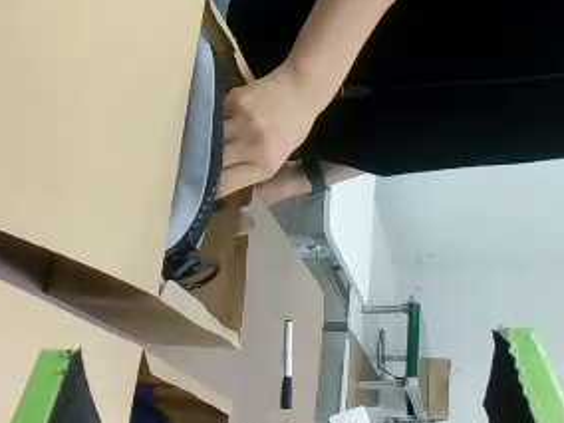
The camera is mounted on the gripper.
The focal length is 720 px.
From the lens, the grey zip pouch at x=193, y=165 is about 51.0 cm away.
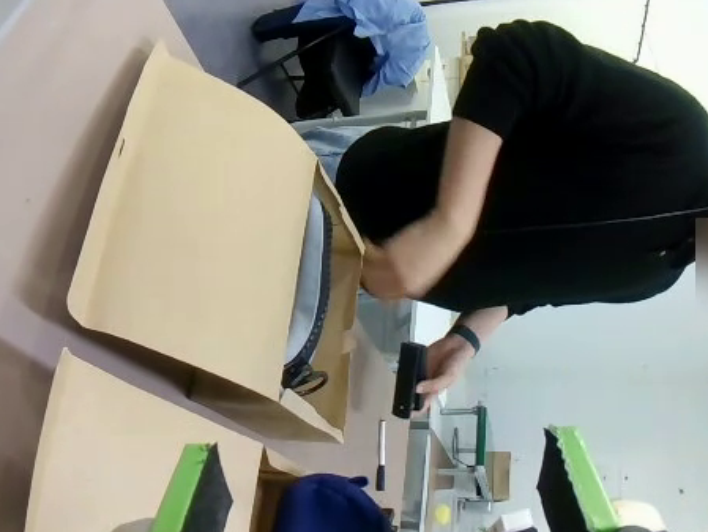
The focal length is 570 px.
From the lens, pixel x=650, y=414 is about 392.6 cm away.
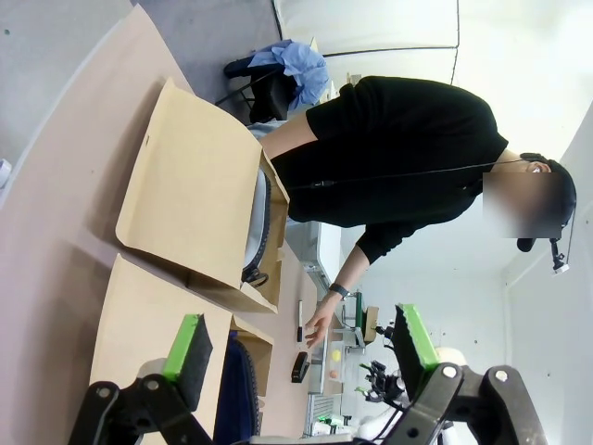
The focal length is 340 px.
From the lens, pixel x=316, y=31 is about 323.9 cm away.
